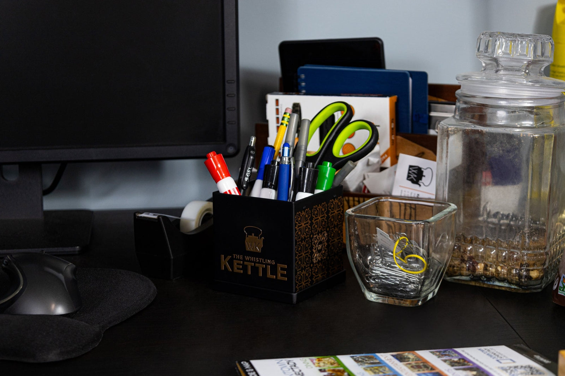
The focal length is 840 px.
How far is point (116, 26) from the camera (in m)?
0.831
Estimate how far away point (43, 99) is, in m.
0.831
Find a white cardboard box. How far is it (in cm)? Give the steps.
Pixel: (360, 109)
Edge pixels: (267, 105), (395, 128)
Span in the image = √((395 − 267)² + (128 − 105)²) = 130 px
Actual span ≈ 13.7 cm
Distance from the camera = focal length × actual span ÷ span in the image = 840 × 13.7 ÷ 130 = 88.5 cm
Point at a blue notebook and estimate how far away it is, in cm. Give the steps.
Pixel: (373, 85)
Edge pixels: (299, 69), (426, 103)
Span in the image = √((426 − 299)² + (103 − 69)²) = 131 px
Actual span ≈ 14.0 cm
Distance from the camera = focal length × actual span ÷ span in the image = 840 × 14.0 ÷ 131 = 89.8 cm
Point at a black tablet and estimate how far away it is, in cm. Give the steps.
Pixel: (327, 55)
Edge pixels: (281, 62), (384, 48)
Span in the image = √((384 − 281)² + (62 − 48)²) = 104 px
Actual span ≈ 11.6 cm
Distance from the camera = focal length × actual span ÷ span in the image = 840 × 11.6 ÷ 104 = 93.7 cm
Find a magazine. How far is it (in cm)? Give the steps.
Pixel: (411, 363)
Edge pixels: (237, 367), (555, 363)
Span in the image = √((555 − 237)² + (367 − 363)²) = 318 px
Actual span ≈ 23.1 cm
Distance from the camera = focal length × actual span ÷ span in the image = 840 × 23.1 ÷ 318 = 61.0 cm
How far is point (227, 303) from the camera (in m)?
0.721
